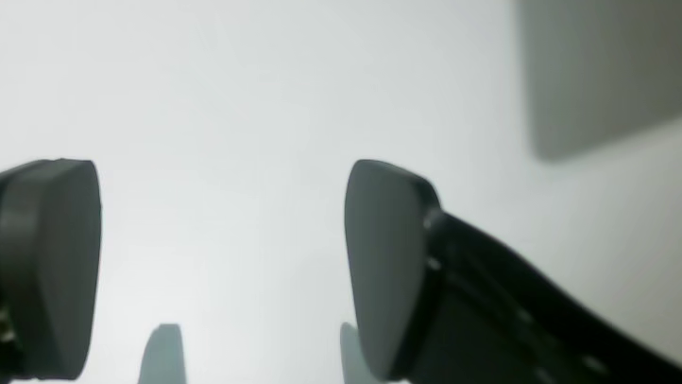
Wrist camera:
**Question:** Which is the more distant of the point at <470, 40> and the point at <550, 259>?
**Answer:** the point at <470, 40>

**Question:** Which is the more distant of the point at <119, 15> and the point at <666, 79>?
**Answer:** the point at <666, 79>

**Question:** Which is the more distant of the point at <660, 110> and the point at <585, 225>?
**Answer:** the point at <660, 110>

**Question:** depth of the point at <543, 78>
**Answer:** About 262 mm.

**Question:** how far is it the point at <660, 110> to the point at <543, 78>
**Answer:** My estimate is 53 mm.

